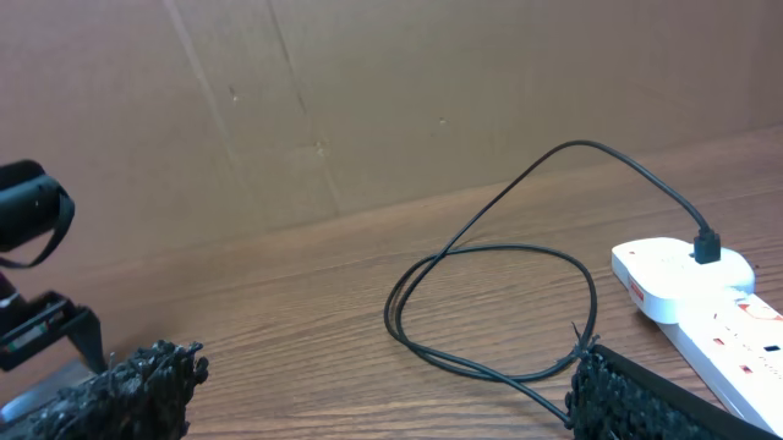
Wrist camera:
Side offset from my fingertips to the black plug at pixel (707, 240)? right by 21.2 centimetres
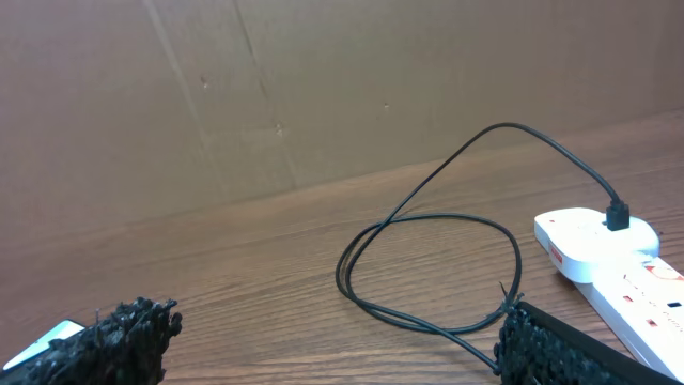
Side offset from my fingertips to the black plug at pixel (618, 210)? right by 21.2 centimetres
